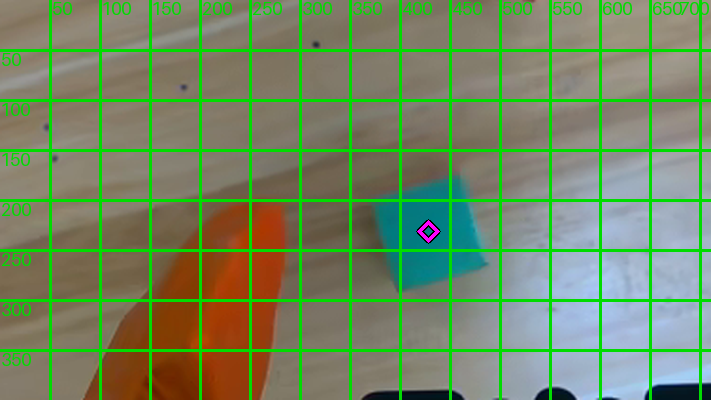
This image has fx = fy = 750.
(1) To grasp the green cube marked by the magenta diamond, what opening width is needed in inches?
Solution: 1.6 inches
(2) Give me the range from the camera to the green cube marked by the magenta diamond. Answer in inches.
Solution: 12.2 inches
